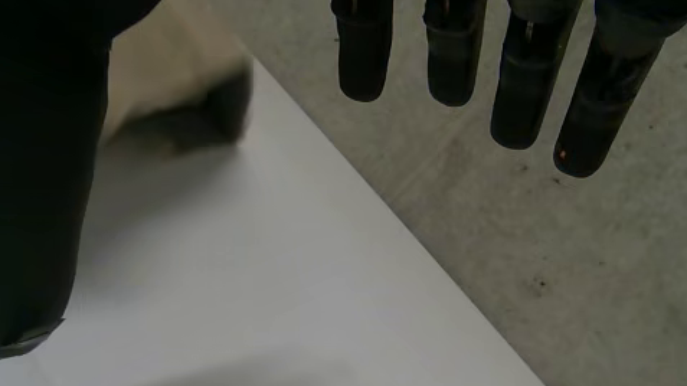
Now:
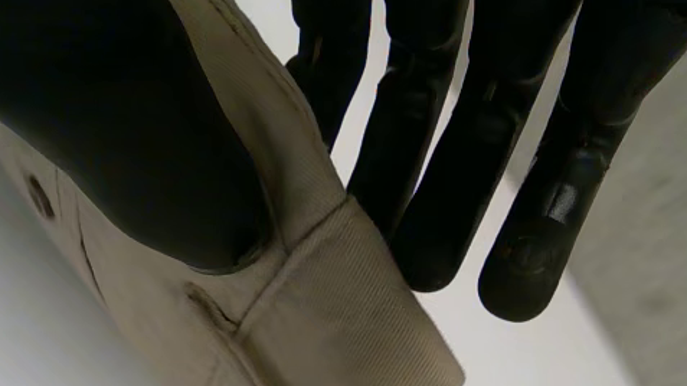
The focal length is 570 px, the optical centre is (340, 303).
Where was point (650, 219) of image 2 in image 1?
[531, 188]
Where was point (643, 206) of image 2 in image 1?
[522, 177]
